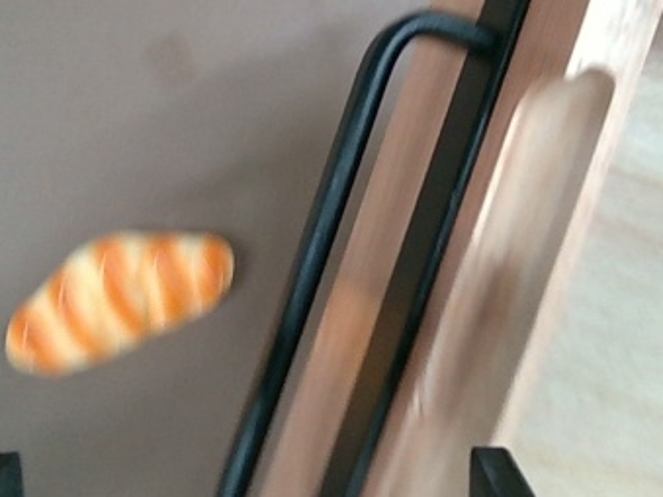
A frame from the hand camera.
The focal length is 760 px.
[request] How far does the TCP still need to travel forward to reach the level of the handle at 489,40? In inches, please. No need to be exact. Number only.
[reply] 2
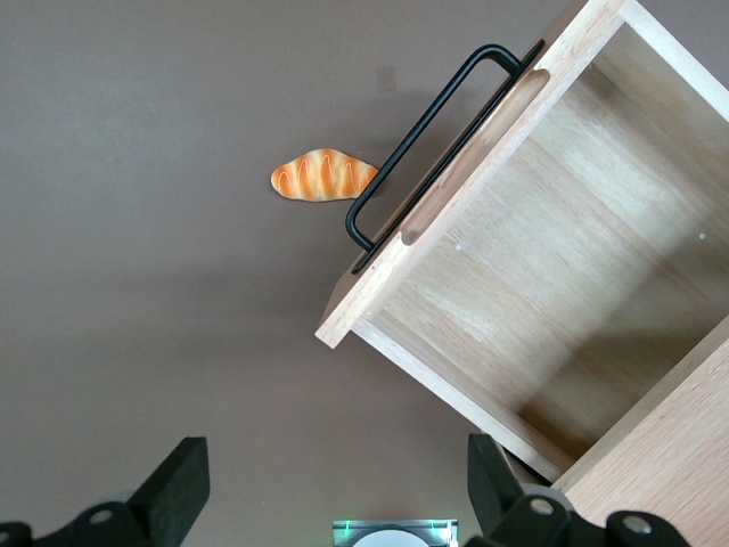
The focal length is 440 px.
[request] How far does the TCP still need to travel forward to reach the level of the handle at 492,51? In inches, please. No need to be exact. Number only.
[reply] 6
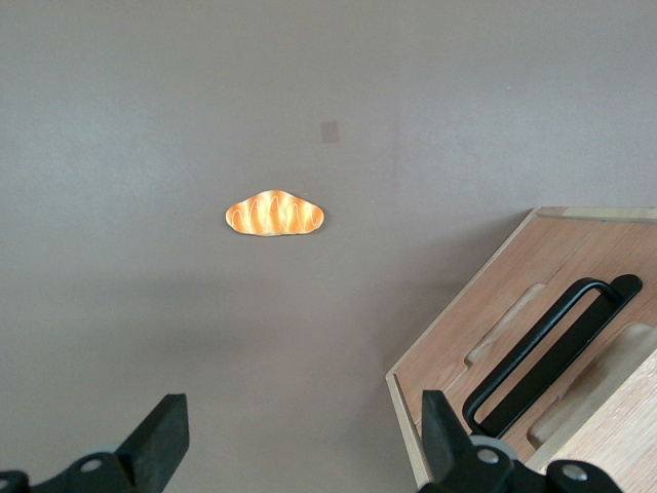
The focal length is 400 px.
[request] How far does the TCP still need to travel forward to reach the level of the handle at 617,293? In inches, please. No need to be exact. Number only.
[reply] 6
